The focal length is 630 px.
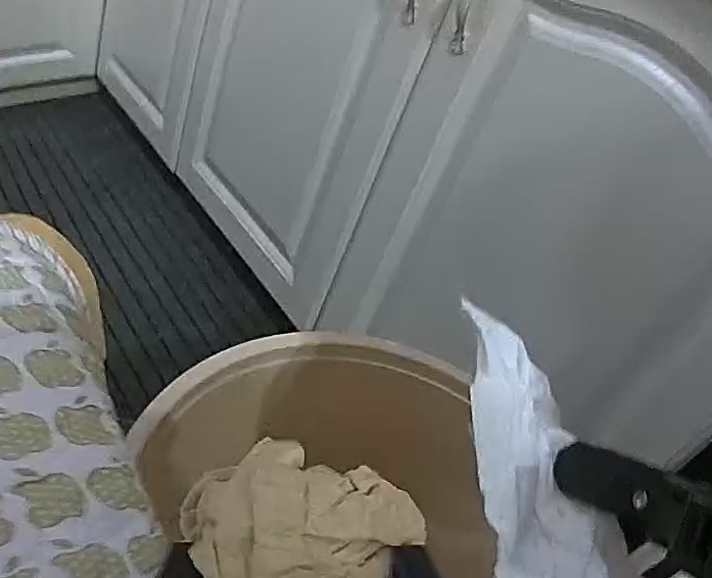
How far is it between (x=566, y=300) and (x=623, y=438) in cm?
13.7

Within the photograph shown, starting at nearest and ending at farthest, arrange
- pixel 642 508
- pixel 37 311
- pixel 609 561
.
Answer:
pixel 642 508, pixel 609 561, pixel 37 311

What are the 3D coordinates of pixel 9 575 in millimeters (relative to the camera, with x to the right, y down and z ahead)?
(-98, 78, 144)

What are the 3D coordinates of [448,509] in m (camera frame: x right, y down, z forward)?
(0.064, 0.144, 0.397)

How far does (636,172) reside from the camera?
1.567ft

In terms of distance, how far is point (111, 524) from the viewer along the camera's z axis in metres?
0.167

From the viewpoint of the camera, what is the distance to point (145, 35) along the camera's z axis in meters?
1.107

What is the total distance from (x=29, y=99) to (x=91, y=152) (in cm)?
27.1

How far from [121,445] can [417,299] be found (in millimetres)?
539

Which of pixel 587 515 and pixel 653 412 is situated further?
pixel 653 412

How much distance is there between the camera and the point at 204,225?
3.609 feet

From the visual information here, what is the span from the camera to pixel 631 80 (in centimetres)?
46.0

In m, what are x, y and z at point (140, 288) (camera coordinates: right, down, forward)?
(-0.333, -0.008, 0.942)

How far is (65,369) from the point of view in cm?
20.2

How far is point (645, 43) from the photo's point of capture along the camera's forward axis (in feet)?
1.449

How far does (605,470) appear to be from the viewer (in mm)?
161

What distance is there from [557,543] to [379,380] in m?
0.199

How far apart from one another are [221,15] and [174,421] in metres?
0.787

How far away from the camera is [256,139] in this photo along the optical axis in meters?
0.893

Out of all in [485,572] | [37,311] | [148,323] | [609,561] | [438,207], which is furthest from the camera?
[148,323]

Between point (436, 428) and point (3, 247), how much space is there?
26.4cm

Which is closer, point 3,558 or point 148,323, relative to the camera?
point 3,558

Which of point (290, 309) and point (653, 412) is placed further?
point (290, 309)
